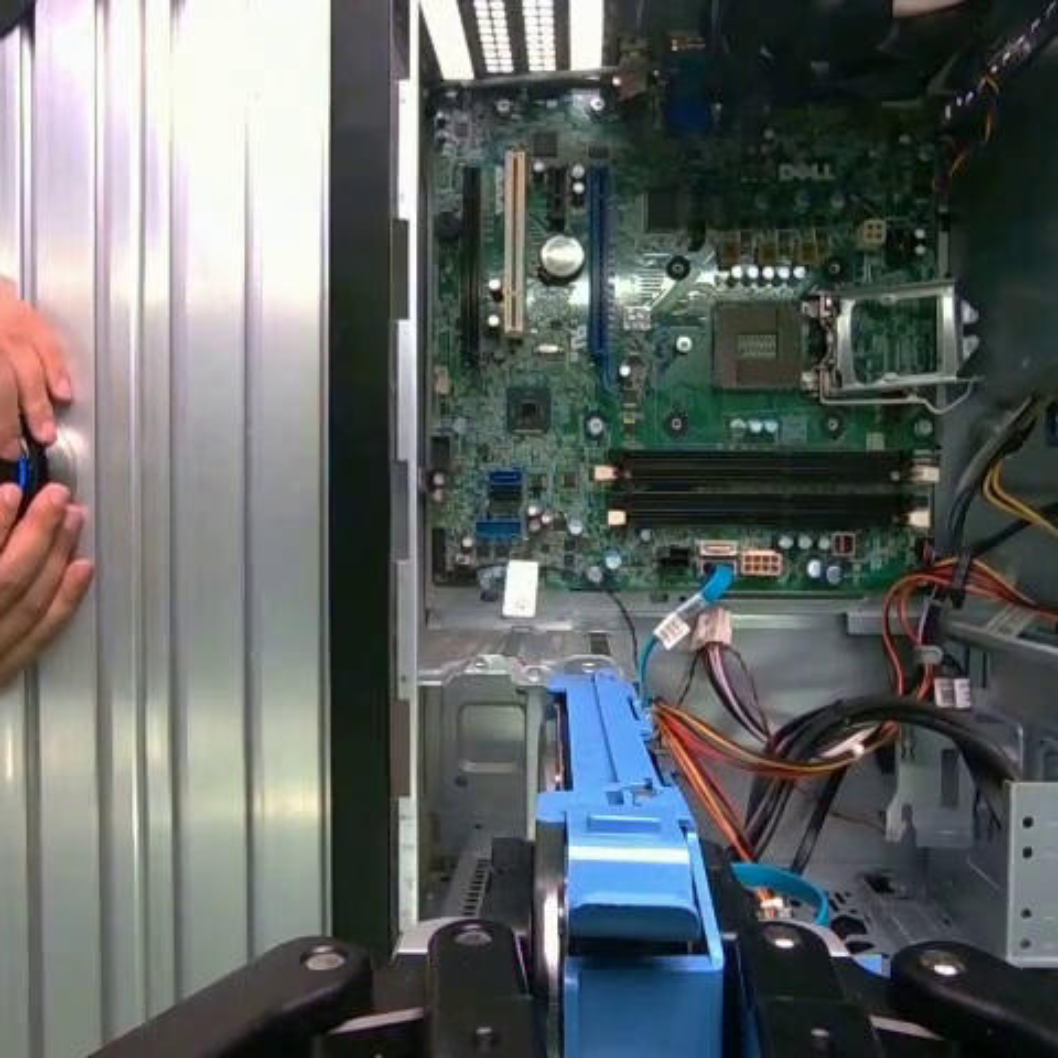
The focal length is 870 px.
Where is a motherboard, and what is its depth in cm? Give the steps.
Pixel: (695, 325)
Edge pixels: (686, 584), (701, 115)
Apparent size = √((701 − 686)² + (584 − 115)²) = 469 px
Physical size ≈ 22.7 cm
Distance = focal length × physical size ÷ apparent size = 870 × 22.7 ÷ 469 = 42.1 cm
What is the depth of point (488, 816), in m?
0.447
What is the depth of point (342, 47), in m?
0.268
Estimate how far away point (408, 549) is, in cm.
27.8
